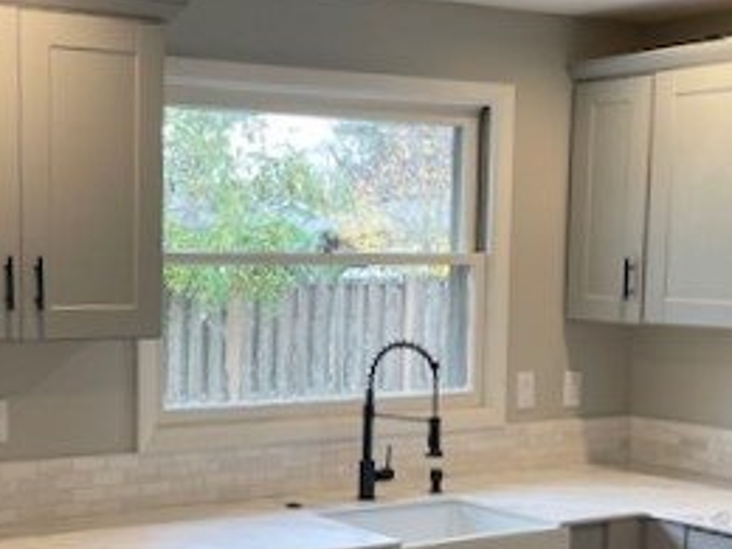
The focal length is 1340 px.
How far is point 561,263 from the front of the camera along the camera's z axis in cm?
457

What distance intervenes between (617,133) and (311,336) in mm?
1200

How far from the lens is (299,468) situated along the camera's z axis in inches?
154

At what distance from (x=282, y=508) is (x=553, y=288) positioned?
1362 millimetres

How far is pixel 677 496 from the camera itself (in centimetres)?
406

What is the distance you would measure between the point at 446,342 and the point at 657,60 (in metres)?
1.06

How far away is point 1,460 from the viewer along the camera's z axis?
335 centimetres

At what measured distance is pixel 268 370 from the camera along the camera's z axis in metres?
3.93

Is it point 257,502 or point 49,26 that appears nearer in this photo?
point 49,26

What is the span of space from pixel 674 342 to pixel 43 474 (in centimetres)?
225

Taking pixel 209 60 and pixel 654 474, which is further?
pixel 654 474

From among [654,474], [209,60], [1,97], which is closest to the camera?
[1,97]

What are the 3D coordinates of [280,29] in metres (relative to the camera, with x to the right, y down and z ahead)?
(-0.25, -0.69, 3.86)

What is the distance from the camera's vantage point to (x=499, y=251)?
4.38m

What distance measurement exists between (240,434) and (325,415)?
307 millimetres

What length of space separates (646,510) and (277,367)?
110 cm

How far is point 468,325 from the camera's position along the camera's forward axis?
14.4 ft

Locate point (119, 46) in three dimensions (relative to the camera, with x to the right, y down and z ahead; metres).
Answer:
(-0.60, -0.55, 3.24)

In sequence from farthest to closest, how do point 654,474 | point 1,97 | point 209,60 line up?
point 654,474, point 209,60, point 1,97

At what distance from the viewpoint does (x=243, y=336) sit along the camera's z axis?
3869 millimetres

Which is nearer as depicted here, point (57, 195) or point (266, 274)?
point (57, 195)

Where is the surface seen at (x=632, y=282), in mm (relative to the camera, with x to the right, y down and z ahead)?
(817, 32, 4357)

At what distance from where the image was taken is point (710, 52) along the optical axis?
4138mm
